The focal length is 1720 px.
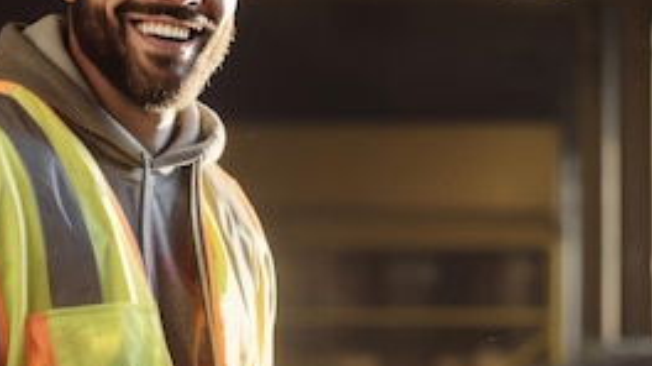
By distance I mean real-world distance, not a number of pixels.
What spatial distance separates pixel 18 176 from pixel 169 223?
15.3 inches

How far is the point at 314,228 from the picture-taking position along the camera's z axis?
15.9 meters

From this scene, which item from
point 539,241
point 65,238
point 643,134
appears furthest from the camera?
point 539,241

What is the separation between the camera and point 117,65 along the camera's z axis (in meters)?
2.63

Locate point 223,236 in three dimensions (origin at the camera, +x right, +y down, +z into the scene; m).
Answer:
(-0.16, 0.08, 2.70)

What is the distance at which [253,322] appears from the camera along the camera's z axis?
8.99ft

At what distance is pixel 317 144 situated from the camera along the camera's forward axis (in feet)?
53.0

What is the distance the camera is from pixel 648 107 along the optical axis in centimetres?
970

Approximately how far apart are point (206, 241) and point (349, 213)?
43.7 ft

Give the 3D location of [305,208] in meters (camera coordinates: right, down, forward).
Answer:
(-0.20, 0.24, 16.01)

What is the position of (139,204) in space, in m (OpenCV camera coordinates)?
(-0.28, 0.03, 2.58)

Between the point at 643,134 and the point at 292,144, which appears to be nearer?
the point at 643,134

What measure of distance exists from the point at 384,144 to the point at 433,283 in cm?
138

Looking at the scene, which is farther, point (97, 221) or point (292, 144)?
point (292, 144)

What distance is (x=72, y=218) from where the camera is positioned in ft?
7.75

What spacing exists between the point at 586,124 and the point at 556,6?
88cm

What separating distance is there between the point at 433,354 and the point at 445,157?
1863mm

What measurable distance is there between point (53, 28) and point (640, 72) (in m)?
7.41

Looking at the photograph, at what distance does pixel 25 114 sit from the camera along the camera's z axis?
245 cm

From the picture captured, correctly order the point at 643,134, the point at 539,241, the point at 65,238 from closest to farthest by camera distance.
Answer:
the point at 65,238 → the point at 643,134 → the point at 539,241

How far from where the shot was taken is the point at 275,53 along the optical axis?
17.0 meters

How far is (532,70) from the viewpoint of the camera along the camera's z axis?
17394 millimetres

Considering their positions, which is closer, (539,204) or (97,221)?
(97,221)
